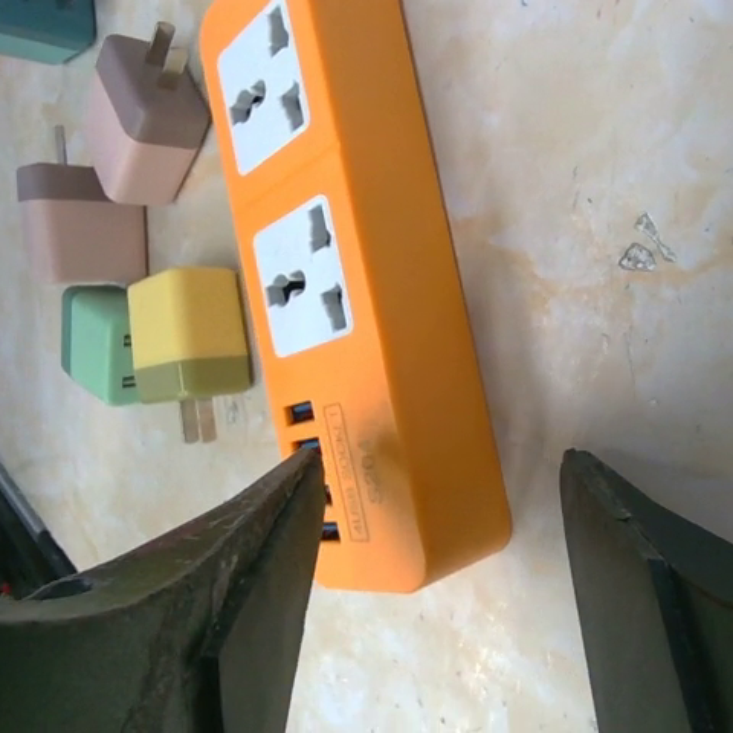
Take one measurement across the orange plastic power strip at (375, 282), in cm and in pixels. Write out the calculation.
True size ≈ 5.7 cm
Edge pixels: (250, 309), (455, 266)
Size in pixels = √((455 - 250)² + (309 - 266)²) = 209 px
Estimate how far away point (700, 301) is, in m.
0.131
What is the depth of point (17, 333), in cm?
40.6
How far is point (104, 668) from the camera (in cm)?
5.4
